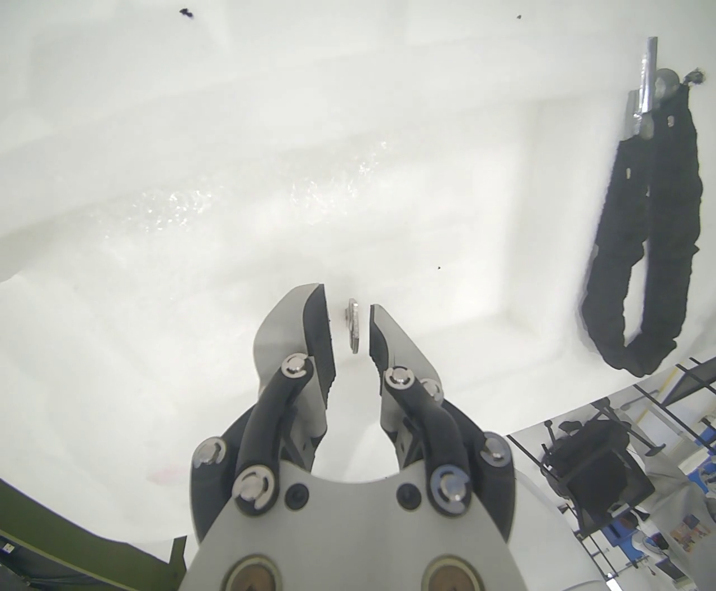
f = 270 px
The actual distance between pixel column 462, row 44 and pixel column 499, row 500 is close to 16.5 cm.
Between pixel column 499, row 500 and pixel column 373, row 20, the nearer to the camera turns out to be pixel column 499, row 500.
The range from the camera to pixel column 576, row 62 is 11.6 cm.
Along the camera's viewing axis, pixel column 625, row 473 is 131.5 cm out.
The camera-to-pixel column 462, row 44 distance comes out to 10.7 cm.
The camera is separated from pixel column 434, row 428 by 7.2 cm.
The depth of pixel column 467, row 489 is 5.8 cm.
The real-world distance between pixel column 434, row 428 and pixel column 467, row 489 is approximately 1.6 cm.
